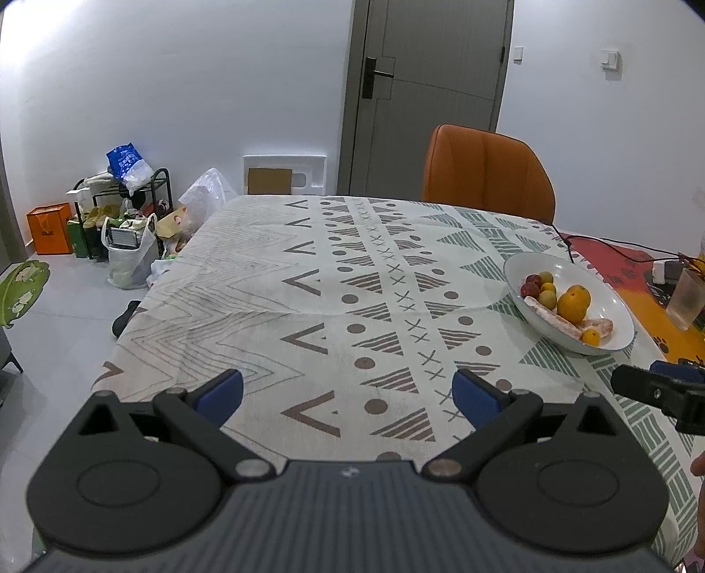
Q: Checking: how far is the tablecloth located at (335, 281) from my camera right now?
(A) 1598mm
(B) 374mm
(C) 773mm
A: B
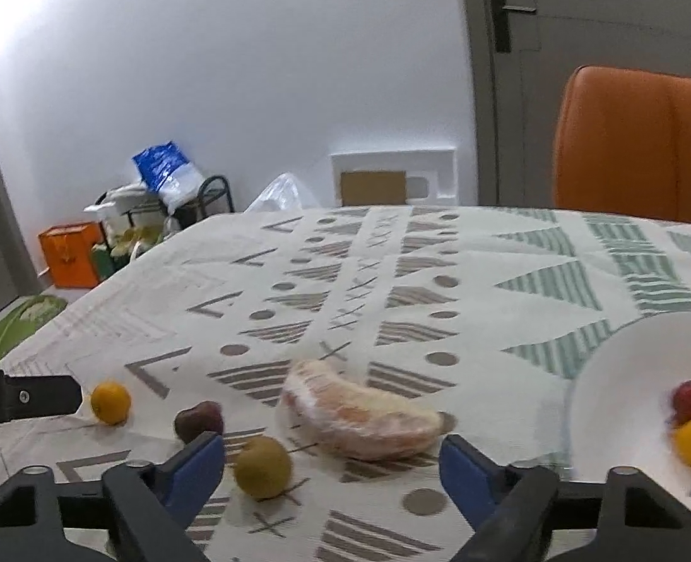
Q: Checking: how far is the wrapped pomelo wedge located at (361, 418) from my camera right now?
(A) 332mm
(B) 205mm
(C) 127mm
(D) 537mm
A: B
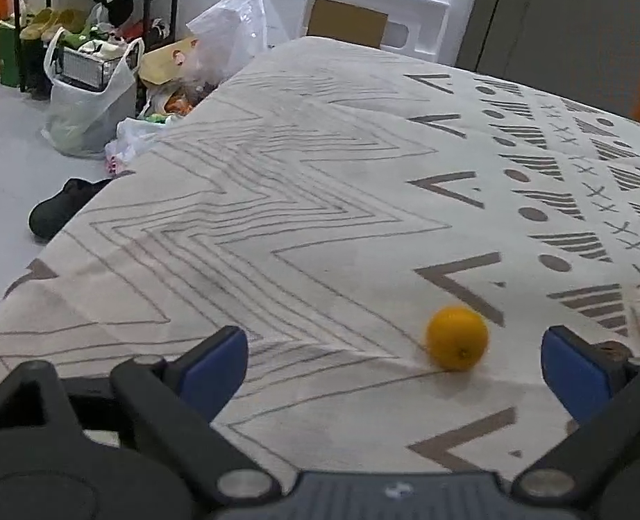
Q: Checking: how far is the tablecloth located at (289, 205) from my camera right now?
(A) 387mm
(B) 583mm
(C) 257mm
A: C
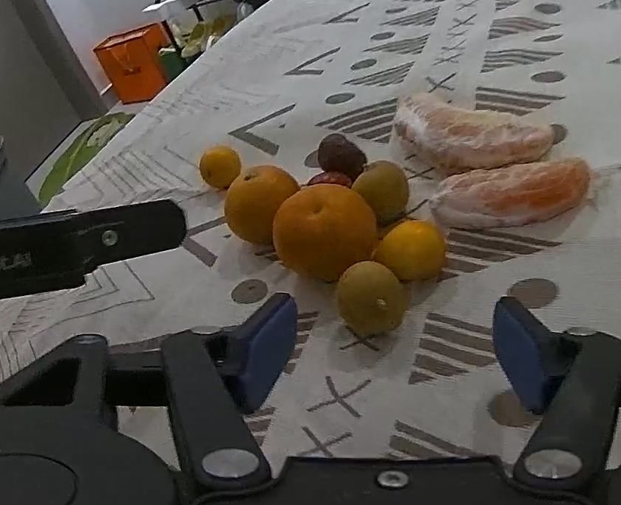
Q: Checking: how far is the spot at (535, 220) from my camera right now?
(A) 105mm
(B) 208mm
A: B
